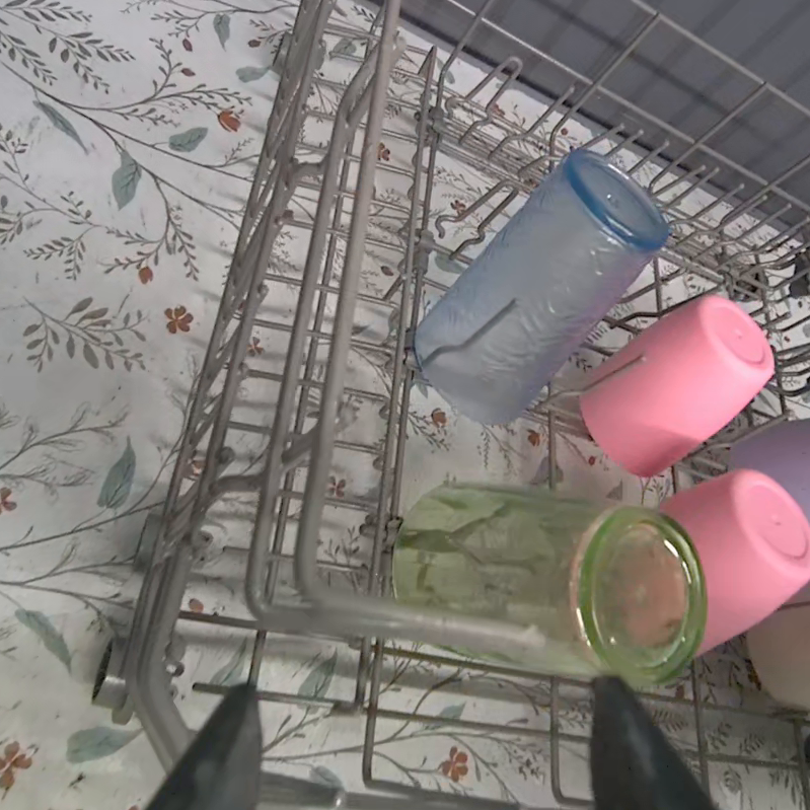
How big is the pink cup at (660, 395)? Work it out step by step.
Physical span ≈ 11.9 cm
Edge pixels: (600, 446), (753, 320)
Span in pixels = sqrt((753 - 600)^2 + (446 - 320)^2) = 198 px
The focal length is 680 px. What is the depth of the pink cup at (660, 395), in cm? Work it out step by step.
Distance = focal length * physical span / span in pixels = 680 * 11.9 / 198 = 40.9 cm
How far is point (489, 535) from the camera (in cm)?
29.9
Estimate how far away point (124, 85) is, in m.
0.442
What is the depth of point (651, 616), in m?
0.254
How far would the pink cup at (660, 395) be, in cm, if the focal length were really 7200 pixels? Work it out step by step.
Distance = focal length * physical span / span in pixels = 7200 * 11.9 / 198 = 432.7 cm
